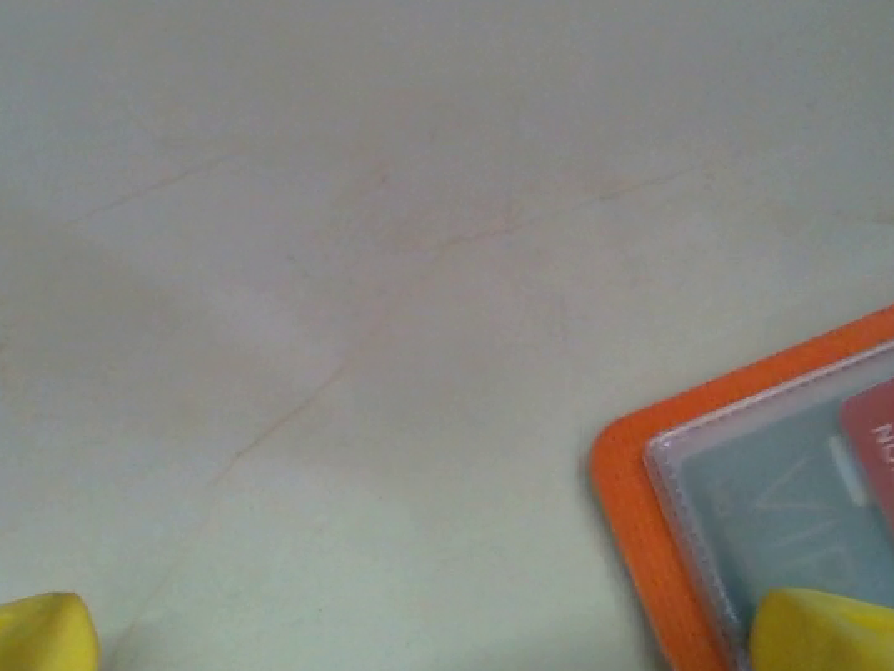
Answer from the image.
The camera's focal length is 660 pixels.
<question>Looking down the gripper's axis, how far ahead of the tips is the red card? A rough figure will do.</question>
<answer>19 millimeters.</answer>
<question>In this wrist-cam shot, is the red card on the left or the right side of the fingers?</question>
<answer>Right.</answer>
